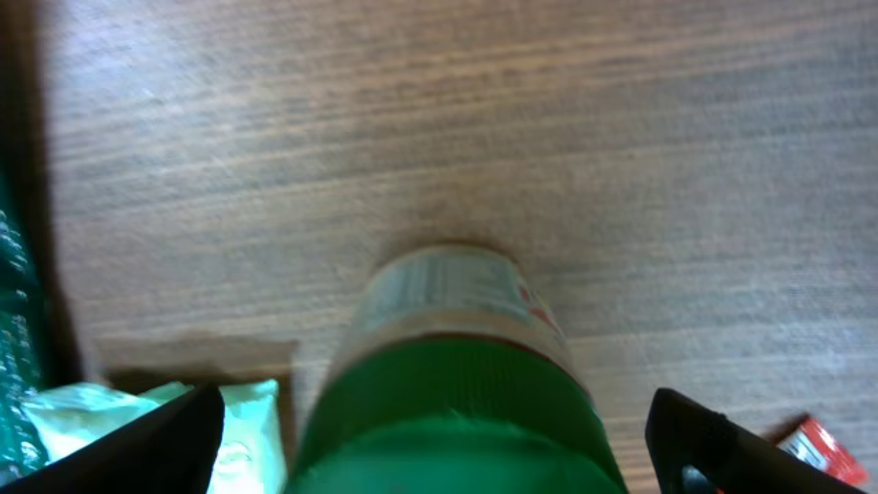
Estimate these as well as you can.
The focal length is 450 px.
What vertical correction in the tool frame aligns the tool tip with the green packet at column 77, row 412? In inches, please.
1.7 in down
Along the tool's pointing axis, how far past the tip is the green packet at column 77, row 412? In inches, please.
1.6 in
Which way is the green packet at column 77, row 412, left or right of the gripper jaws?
left
